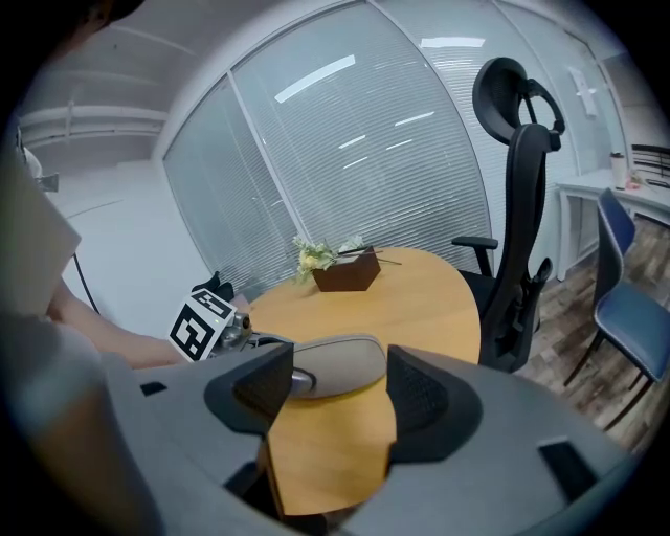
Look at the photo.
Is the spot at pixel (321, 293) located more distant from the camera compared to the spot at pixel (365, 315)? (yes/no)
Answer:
Yes
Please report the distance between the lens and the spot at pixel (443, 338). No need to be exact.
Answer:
212 mm
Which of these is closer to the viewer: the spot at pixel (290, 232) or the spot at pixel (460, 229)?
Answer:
The spot at pixel (460, 229)
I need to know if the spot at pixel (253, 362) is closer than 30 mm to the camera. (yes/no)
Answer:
No
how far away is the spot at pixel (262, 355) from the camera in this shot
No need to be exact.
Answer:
71 mm
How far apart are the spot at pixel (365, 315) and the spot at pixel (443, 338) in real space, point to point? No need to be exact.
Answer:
177 mm
